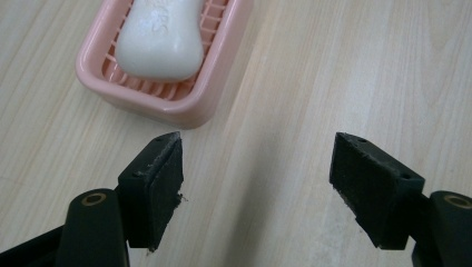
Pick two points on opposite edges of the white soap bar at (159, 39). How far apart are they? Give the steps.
Physical size ≈ 4.5 cm
Edge pixels: (118, 39), (201, 40)
Apparent size = √((201 − 118)² + (40 − 39)²) = 83 px
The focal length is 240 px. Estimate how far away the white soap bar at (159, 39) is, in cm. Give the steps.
Depth = focal length × physical size / apparent size = 240 × 4.5 / 83 = 13.0 cm
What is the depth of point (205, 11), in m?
0.17
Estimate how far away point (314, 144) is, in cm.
16.0
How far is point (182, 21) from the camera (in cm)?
13.2
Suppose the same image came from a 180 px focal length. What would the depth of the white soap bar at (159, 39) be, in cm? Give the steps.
Depth = focal length × physical size / apparent size = 180 × 4.5 / 83 = 9.8 cm
